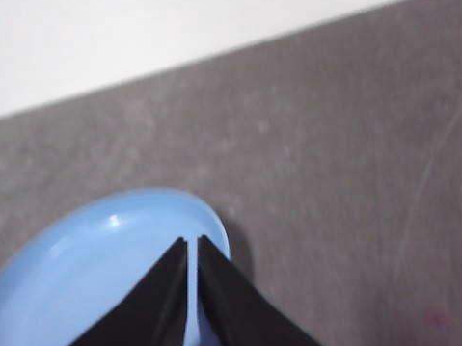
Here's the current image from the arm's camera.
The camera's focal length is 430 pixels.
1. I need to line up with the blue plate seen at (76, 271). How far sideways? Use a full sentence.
The left/right displacement of the blue plate relative to the tool tip is 9.3 centimetres to the left.
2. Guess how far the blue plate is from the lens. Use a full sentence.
Along the camera's viewing axis, the blue plate is 35.6 centimetres out.
